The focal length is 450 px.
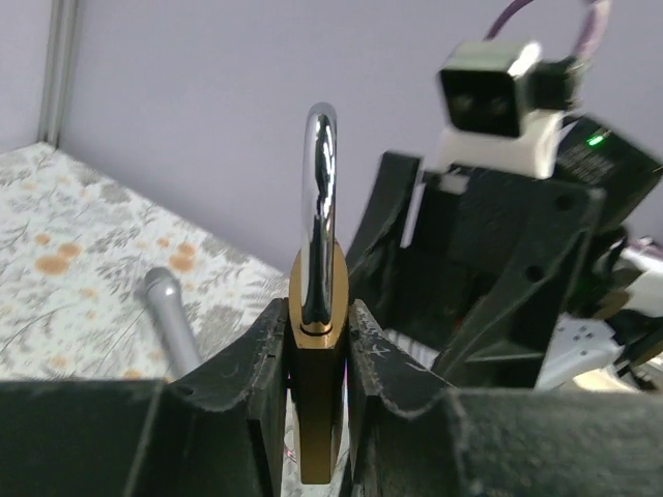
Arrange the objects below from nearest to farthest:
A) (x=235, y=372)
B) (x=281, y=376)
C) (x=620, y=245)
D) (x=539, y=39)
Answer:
(x=235, y=372), (x=281, y=376), (x=620, y=245), (x=539, y=39)

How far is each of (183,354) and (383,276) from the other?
1.298 ft

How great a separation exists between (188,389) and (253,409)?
0.011m

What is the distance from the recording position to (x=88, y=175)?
79.1 cm

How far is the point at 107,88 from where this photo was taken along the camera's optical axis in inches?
30.31

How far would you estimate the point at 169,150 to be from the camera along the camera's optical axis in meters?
0.797

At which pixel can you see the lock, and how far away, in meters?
(316, 274), 0.104 meters

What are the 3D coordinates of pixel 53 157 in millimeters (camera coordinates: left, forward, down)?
(499, 784, -162)

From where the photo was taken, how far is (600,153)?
25.1cm

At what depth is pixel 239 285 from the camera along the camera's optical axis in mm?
736

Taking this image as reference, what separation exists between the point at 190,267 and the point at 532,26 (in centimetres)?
60.7

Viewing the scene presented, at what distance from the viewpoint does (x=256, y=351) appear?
97mm

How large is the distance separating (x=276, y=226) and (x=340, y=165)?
0.169 m

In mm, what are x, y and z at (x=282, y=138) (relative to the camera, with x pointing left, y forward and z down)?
(82, 742, -183)

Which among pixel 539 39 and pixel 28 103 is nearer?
pixel 539 39

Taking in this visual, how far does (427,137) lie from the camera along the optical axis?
69.2 centimetres

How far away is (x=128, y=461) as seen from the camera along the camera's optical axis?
3.4 cm

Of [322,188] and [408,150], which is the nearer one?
[322,188]
